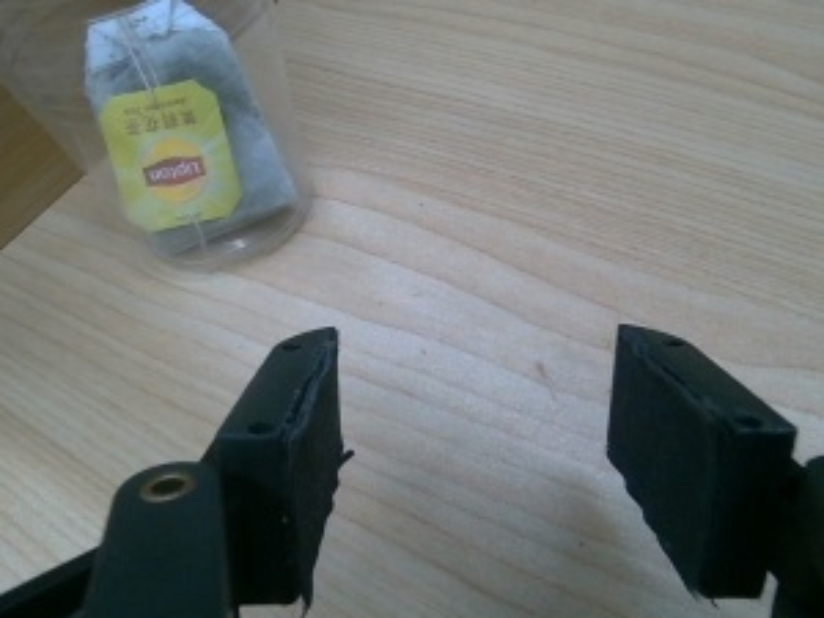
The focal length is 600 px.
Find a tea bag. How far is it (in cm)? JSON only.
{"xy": [199, 166], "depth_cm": 14.8}
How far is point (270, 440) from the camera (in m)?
0.067
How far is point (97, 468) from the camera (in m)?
0.130
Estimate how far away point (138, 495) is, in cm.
6.3
